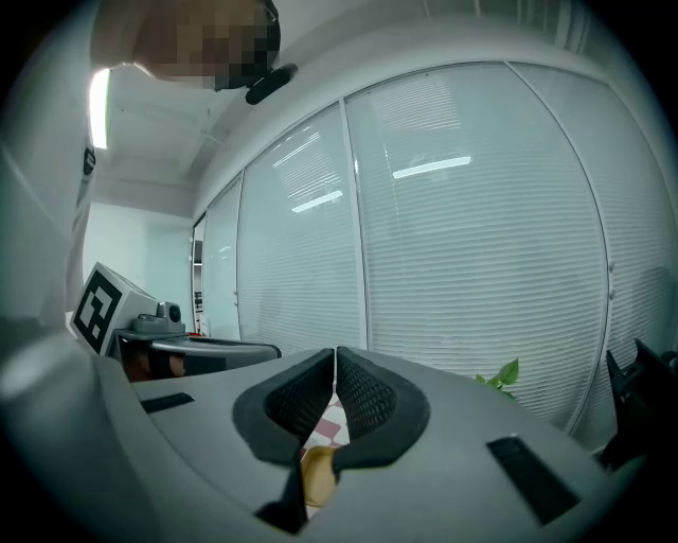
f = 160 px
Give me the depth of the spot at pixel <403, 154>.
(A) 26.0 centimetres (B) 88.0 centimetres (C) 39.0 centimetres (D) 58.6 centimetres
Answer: D
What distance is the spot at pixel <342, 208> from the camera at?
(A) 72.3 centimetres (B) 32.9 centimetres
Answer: A
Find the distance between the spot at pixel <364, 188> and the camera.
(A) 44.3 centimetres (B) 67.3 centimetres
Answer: B
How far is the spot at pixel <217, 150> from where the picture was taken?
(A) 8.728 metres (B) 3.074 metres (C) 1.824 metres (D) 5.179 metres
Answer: C
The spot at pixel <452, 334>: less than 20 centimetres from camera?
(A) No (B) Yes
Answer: A
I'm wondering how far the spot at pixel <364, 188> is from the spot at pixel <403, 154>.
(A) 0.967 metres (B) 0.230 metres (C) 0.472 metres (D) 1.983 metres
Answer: B
